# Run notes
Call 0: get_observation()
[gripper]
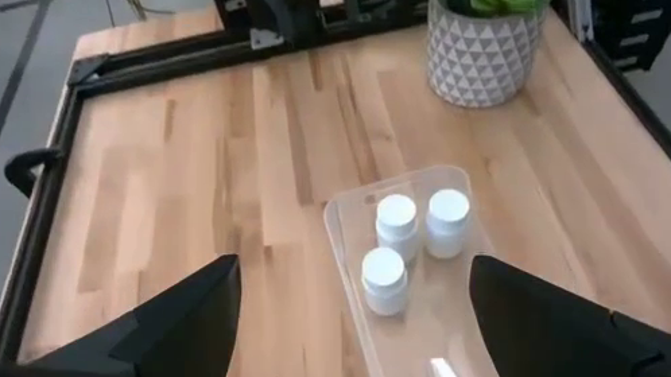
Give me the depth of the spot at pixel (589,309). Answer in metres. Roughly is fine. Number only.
0.08

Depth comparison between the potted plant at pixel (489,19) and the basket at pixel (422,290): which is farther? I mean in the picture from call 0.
potted plant

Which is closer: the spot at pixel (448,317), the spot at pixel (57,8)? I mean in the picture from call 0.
spot at pixel (448,317)

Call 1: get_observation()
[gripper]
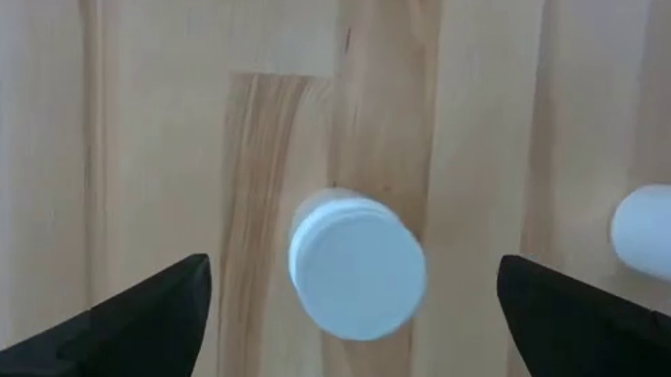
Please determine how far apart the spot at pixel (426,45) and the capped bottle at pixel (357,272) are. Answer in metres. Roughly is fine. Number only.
0.11

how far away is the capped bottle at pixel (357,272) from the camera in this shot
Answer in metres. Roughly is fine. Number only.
0.12

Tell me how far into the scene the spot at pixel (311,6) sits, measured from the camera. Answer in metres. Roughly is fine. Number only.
0.18

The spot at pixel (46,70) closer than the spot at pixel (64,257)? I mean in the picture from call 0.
No

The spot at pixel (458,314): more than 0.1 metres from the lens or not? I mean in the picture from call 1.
Yes

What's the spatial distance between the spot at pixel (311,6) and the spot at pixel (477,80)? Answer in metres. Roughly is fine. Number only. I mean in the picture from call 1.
0.08

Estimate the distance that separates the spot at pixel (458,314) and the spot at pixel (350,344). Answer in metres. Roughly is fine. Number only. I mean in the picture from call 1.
0.05

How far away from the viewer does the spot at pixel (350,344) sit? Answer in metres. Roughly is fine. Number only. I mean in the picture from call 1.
0.19

